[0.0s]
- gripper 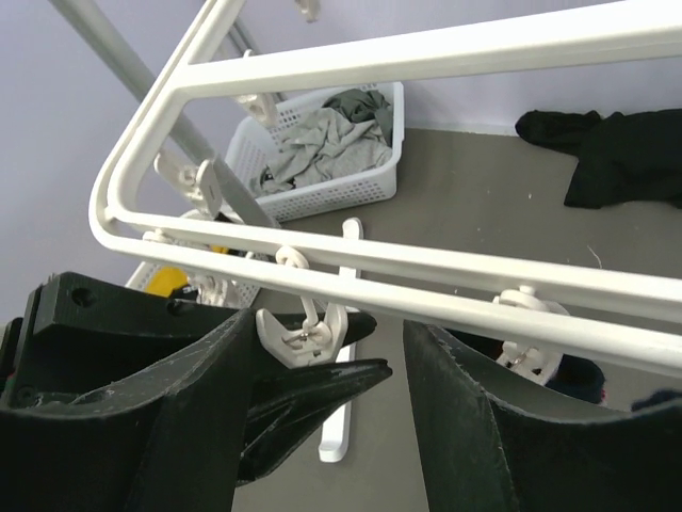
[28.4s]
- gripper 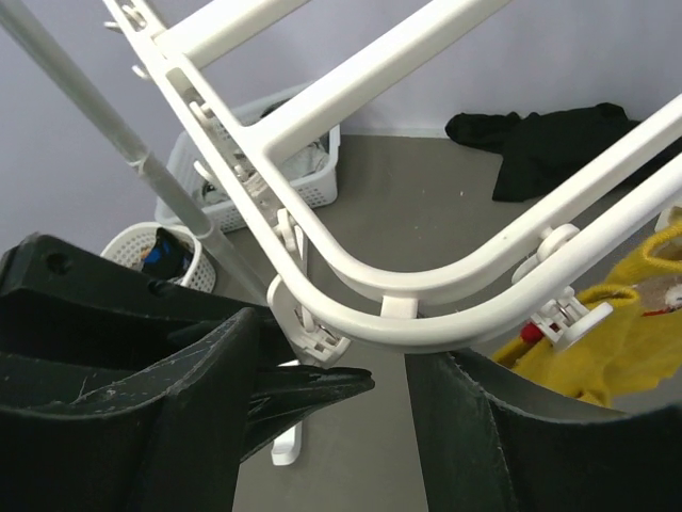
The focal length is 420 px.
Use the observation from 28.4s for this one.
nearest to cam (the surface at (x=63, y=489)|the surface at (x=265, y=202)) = The surface at (x=63, y=489).
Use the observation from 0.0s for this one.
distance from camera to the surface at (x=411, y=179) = 73.0 centimeters.
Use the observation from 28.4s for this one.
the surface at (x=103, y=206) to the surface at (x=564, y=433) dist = 92.2 centimeters.
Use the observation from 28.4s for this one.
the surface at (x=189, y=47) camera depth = 18.8 centimeters.
